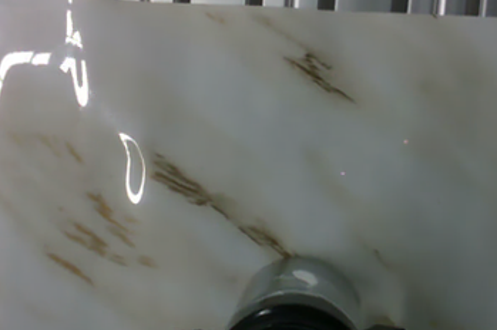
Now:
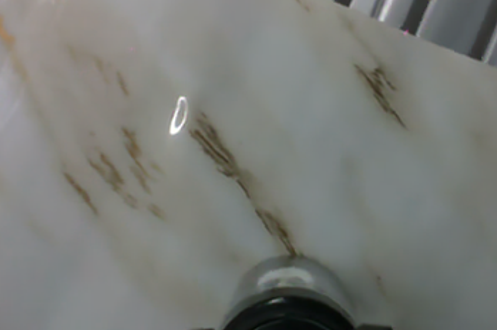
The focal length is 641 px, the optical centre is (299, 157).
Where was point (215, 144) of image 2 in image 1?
[179, 179]
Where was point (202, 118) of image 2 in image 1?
[159, 159]
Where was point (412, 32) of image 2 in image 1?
[329, 7]
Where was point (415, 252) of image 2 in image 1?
[403, 216]
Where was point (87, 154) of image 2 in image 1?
[64, 229]
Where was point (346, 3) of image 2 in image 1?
[258, 3]
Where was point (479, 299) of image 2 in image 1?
[480, 239]
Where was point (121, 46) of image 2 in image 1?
[60, 117]
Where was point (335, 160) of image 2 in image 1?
[297, 154]
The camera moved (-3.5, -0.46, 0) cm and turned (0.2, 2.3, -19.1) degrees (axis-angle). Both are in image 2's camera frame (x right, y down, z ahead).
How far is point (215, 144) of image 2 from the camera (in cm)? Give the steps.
Same point in image 1: (179, 179)
Lens distortion: small
Corrected for the turn = (179, 179) rotated by (-0.2, -2.3, 19.1) degrees = (152, 136)
Shift in x = 152 - 215 = -63 px
Pixels from centre = 152 - 299 = -147 px
Depth = (focal length * move right - pixels from centre * move ahead) / shift = (641 * (-3.5) - (-147) * 0) / (-63) = (-2243.5 - 0) / (-63) = -2243.5 / (-63) = 35.6 cm
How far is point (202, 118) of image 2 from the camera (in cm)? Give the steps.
Same point in image 1: (159, 159)
Lens distortion: small
Corrected for the turn = (159, 159) rotated by (-0.2, -2.3, 19.1) degrees = (139, 111)
Shift in x = 139 - 202 = -63 px
Pixels from centre = 139 - 299 = -160 px
Depth = (focal length * move right - pixels from centre * move ahead) / shift = (641 * (-3.5) - (-160) * 0) / (-63) = (-2243.5 - 0) / (-63) = -2243.5 / (-63) = 35.6 cm
